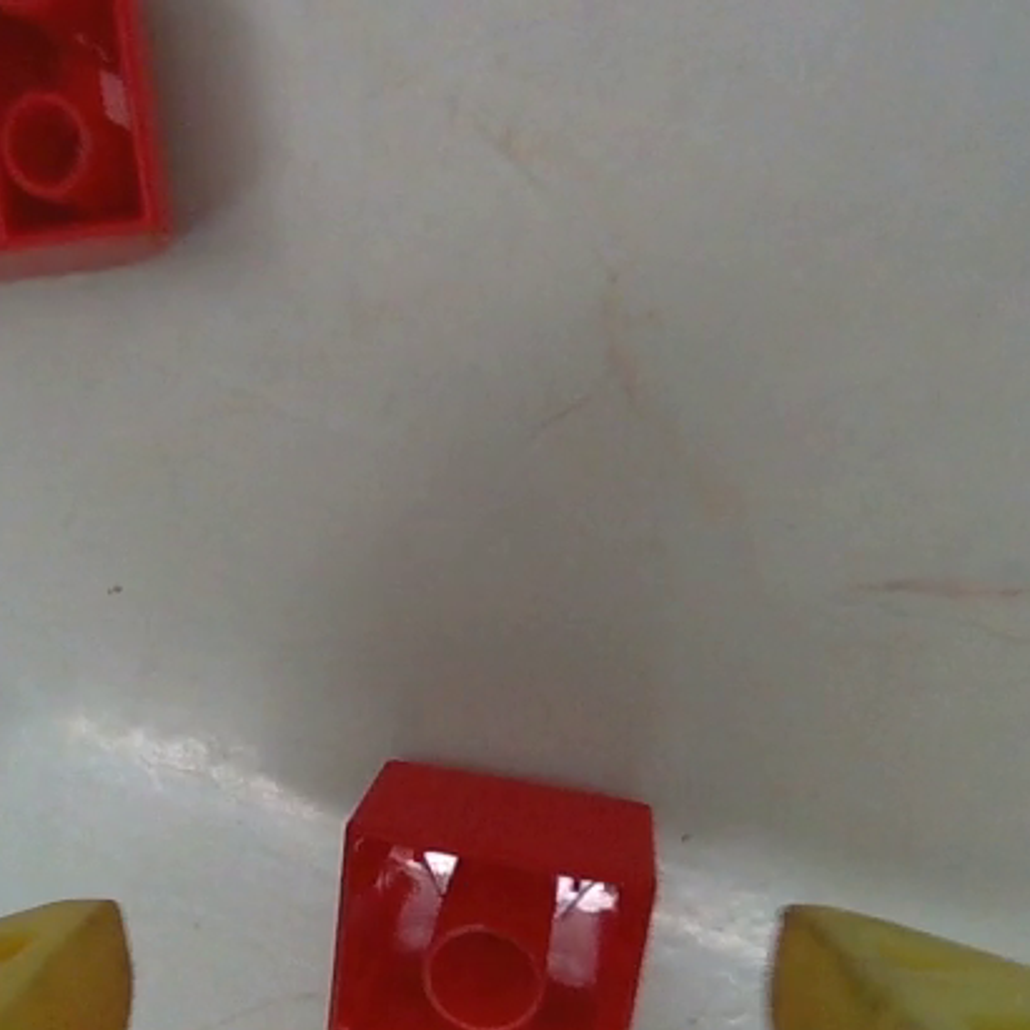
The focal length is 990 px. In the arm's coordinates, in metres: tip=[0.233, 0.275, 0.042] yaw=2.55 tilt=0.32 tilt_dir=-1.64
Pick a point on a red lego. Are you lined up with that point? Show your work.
Red lego: at (492, 993)
Spot straight below the gripper: (464, 916)
Gap right in the image ≈ 0.003 m
Gap up in the image ≈ -0.009 m
Image right, in the arm's axes = (cos(yaw), sin(yaw)) = (cos(2.55), sin(2.55)) = (-0.830, 0.558)
Image up, in the arm's axes = (-sin(yaw), cos(yaw)) = (-0.558, -0.830)
Move = gap right × image right + gap up × image up = 0.003 × (-0.830, 0.558) + (-0.009) × (-0.558, -0.830) = (0.003, 0.009) m
Goal = tip + move = (0.233, 0.275) + (0.003, 0.009) = (0.236, 0.284) m
Length of the move = √(0.003² + 0.009²) = 0.009 m
Lined up (within 0.02 m)? 0.009 < 0.02, so yes
